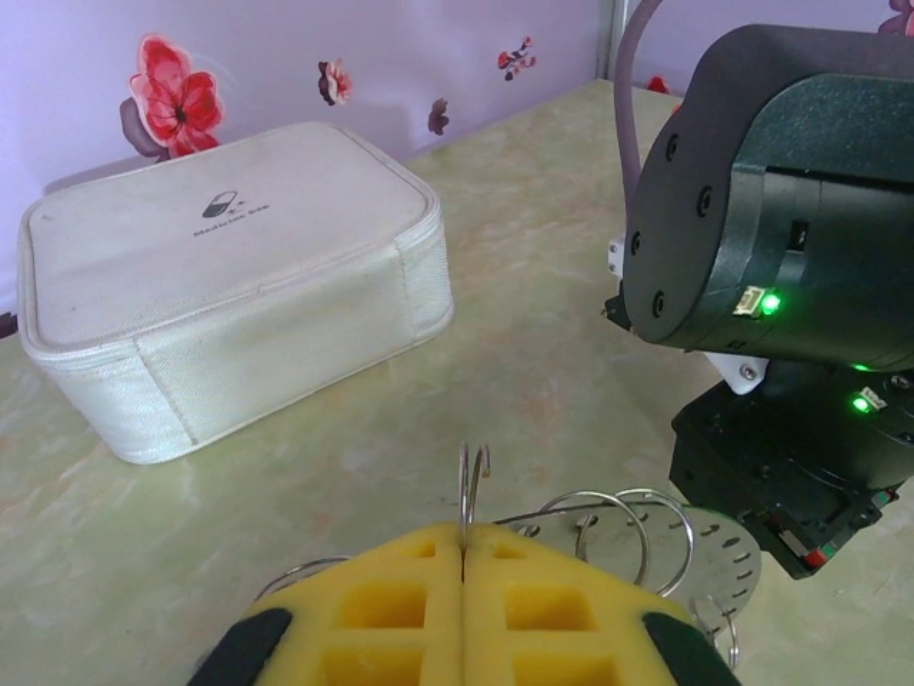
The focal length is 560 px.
The white case is approximately 0.24 meters in width.
Relative to the camera, the white case sits at a depth of 0.32 meters.
